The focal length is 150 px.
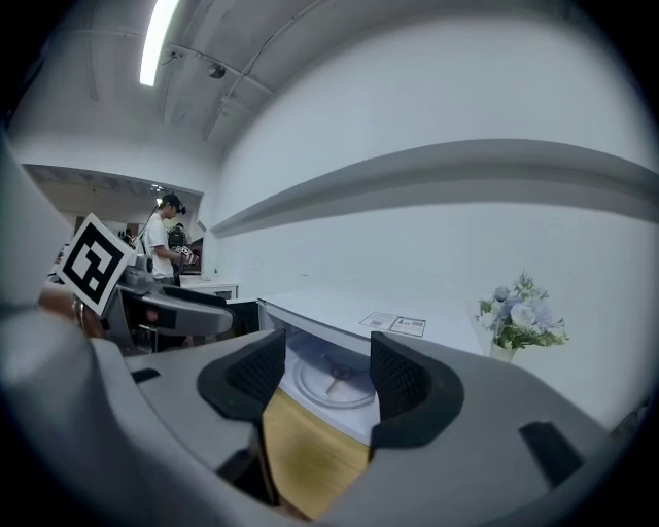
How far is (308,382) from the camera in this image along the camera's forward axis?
0.33 meters

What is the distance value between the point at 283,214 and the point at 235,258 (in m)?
0.99

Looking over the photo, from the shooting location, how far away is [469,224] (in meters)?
0.45

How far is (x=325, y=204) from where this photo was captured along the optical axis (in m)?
0.88

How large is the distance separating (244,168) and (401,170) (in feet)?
5.12

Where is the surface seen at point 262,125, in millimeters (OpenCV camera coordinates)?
(-730, -1471, 1286)

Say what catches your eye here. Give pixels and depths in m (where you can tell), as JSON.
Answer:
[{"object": "plate", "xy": [336, 383], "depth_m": 0.326}, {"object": "person", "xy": [160, 242]}]

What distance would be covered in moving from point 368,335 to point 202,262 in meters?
2.80

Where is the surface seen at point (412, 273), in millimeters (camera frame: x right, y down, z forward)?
(329, 51, 573)

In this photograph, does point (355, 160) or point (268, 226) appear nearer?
point (355, 160)

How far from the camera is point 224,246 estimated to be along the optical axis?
1931mm

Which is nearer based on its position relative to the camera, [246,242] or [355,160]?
[355,160]

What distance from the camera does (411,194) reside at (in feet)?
1.93

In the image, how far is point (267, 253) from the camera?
122.7cm

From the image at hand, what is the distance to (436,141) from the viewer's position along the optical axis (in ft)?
1.26

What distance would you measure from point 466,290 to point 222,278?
2334 mm

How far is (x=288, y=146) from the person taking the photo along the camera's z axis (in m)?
0.90

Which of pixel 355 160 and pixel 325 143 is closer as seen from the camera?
pixel 355 160
